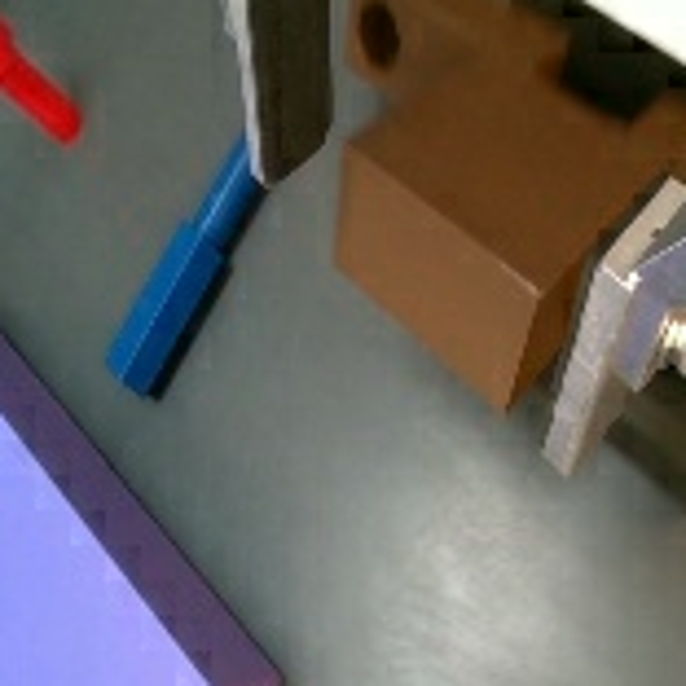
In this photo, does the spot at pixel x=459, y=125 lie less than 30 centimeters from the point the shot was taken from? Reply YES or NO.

YES

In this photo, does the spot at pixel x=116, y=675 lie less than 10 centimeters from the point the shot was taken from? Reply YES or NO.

NO

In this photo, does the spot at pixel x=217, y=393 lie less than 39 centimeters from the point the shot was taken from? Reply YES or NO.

YES

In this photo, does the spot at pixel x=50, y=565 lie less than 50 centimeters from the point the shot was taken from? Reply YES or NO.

YES

